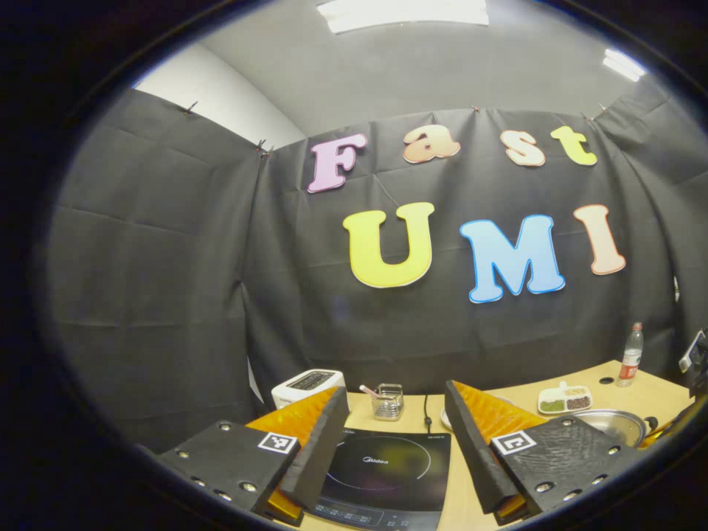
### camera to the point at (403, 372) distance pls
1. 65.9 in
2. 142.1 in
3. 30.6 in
3

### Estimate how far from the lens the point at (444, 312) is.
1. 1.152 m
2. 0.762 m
2

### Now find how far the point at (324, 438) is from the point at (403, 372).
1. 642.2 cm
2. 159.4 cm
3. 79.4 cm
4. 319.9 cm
3

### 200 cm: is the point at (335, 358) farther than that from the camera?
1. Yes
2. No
2

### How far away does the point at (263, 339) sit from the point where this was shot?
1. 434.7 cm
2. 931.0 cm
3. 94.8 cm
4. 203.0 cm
3

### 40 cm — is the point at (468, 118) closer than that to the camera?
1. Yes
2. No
2

